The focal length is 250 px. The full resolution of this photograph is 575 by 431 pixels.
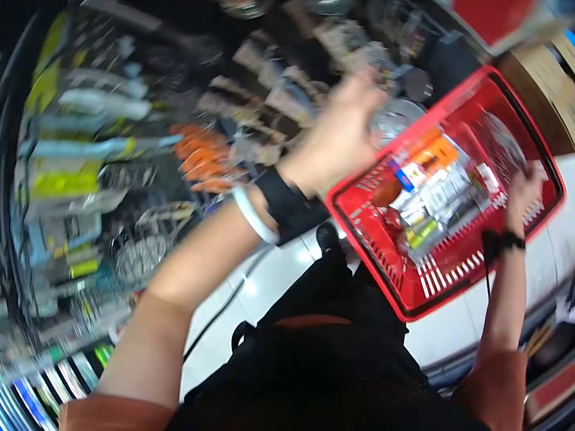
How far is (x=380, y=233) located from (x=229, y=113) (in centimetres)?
46.1

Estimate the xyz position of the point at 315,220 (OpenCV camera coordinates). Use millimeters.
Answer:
(29, 5, 265)

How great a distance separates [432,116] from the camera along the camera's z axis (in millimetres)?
376

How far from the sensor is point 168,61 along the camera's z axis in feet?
1.135

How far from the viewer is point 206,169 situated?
487mm

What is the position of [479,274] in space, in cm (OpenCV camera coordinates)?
(38.1, 11.5, 37.1)

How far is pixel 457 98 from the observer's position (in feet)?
1.113

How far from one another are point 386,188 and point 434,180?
13.4 centimetres

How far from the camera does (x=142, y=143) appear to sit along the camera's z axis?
1.090 ft

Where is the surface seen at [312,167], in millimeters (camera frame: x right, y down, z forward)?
(23, -45, 225)

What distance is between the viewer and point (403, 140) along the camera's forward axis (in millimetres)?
409

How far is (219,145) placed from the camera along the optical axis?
21.24 inches

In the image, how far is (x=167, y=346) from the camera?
0.642ft

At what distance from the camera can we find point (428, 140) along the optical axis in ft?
1.853
